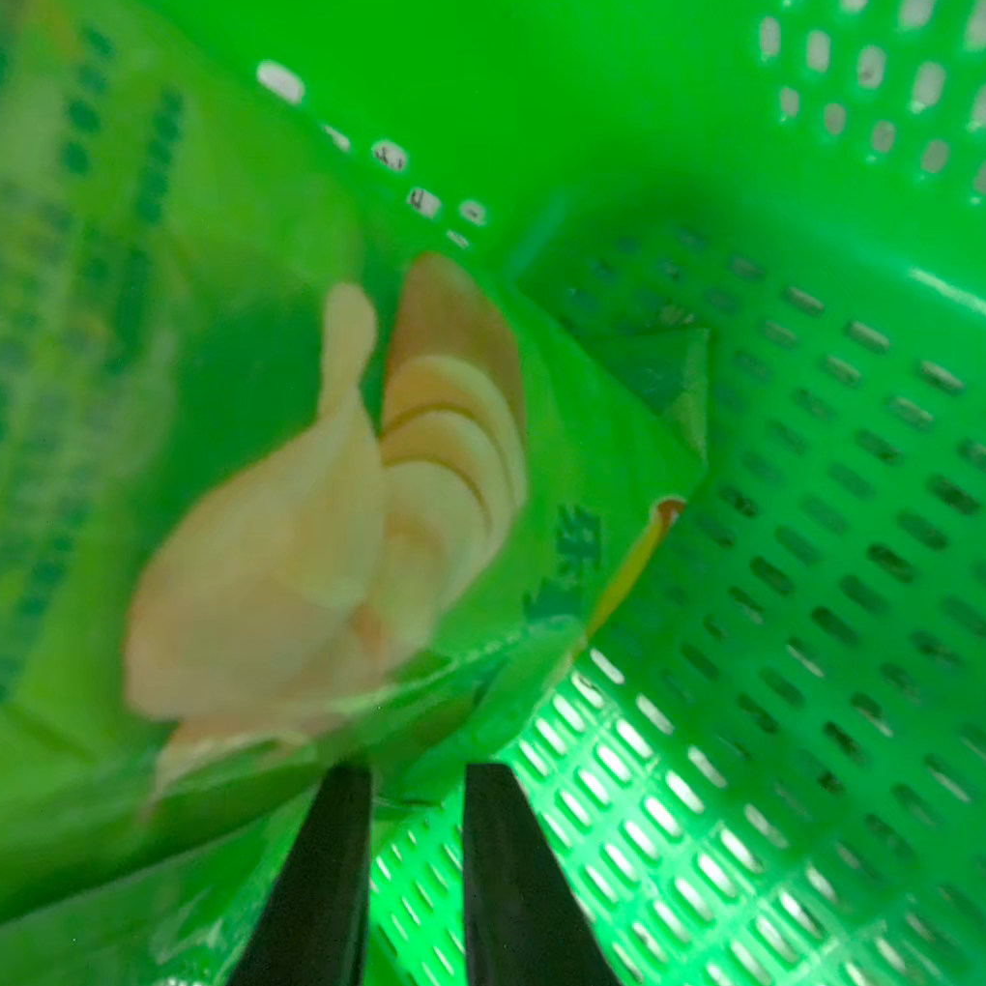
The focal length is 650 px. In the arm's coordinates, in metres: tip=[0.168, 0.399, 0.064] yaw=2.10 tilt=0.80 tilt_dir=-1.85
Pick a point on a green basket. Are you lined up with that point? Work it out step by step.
Green basket: at (913, 119)
Spot straight below the gripper: (550, 712)
Gap right in the image ≈ 0.064 m
Gap up in the image ≈ 0.092 m
Image right, in the arm's axes = (cos(yaw), sin(yaw)) = (cos(2.10), sin(2.10)) = (-0.505, 0.863)
Image up, in the arm's axes = (-sin(yaw), cos(yaw)) = (-0.863, -0.505)
Move = gap right · image right + gap up · image up = 0.064 · (-0.505, 0.863) + 0.092 · (-0.863, -0.505) = (-0.112, 0.009) m
New position = tip + move = (0.168, 0.399) + (-0.112, 0.009) = (0.056, 0.408) m
Distance to move = √((-0.112)² + 0.009²) = 0.112 m
Lined up (within 0.02 m)? 0.112 ≥ 0.02, so no
